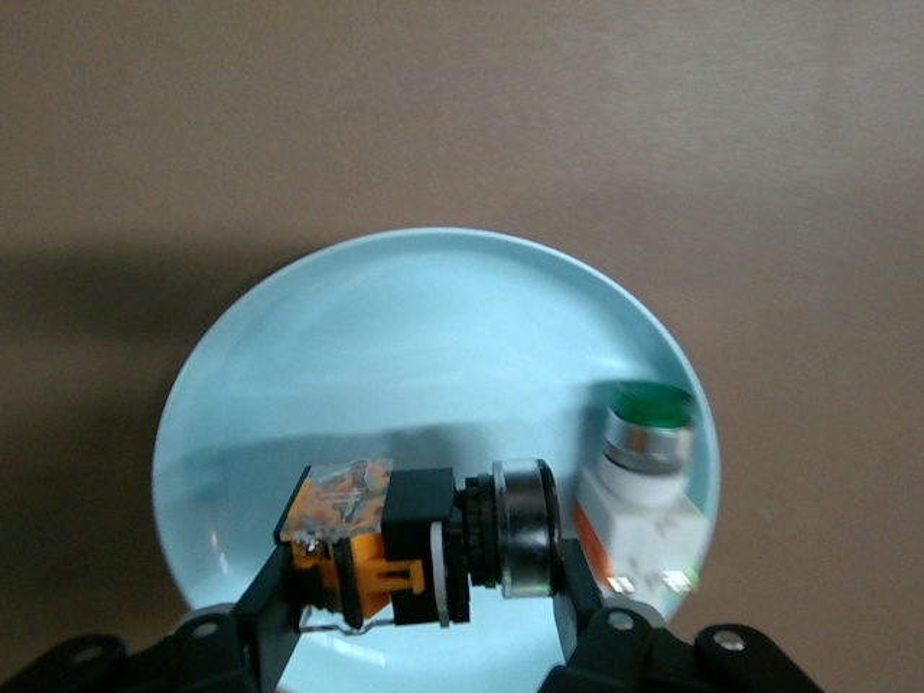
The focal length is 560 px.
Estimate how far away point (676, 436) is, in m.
0.169
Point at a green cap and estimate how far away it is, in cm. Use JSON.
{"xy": [643, 403], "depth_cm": 17.3}
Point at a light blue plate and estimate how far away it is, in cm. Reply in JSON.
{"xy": [422, 347], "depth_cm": 18.3}
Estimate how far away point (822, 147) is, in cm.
17.5
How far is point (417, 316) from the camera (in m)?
0.179
